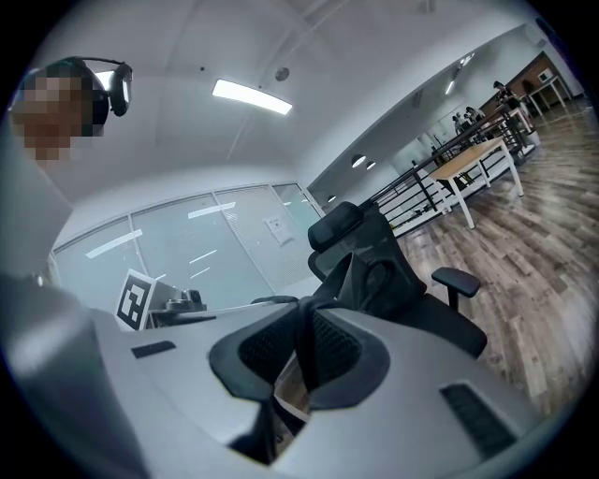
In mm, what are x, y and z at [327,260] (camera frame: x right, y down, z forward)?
(140, 145, 807)

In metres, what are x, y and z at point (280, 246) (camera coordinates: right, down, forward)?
(-0.338, 0.160, 2.056)

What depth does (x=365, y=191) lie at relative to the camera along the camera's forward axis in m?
4.79

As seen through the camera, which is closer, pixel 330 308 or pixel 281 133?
pixel 330 308

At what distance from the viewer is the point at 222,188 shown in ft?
6.10

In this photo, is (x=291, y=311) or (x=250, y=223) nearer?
(x=291, y=311)

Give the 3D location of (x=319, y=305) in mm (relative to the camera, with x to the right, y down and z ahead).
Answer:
(13, 53, 100)

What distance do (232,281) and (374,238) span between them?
1429 mm

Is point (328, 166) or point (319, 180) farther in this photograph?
point (319, 180)

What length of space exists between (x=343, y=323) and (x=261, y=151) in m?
3.25

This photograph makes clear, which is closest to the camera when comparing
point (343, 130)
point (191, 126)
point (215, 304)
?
point (215, 304)

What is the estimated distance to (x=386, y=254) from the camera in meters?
0.69

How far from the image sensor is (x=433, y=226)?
1.87m

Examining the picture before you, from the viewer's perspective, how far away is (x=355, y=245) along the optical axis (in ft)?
2.50

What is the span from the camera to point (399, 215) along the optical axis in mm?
2650

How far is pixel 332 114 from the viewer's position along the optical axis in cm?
242.1

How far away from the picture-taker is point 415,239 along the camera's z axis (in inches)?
79.31

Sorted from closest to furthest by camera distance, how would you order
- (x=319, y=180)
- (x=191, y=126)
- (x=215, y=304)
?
(x=215, y=304) < (x=191, y=126) < (x=319, y=180)

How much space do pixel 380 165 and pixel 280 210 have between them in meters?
4.61

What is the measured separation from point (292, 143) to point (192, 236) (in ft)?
9.57

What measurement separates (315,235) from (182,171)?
2139 mm

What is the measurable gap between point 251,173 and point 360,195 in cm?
397.6

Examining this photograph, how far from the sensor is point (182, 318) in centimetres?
9.7
